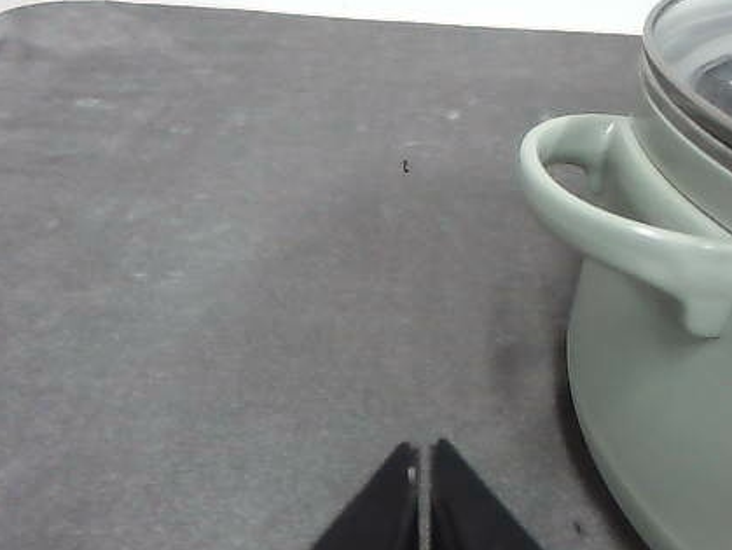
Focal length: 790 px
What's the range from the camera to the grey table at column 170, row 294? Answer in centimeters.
Roughly 37 centimeters
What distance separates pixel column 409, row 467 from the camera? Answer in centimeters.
Roughly 12 centimeters
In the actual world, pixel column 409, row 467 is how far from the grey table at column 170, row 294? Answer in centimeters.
Roughly 27 centimeters
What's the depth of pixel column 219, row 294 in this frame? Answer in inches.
Roughly 15 inches
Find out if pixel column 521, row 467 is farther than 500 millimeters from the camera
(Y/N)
N
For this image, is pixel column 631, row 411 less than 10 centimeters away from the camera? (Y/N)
N
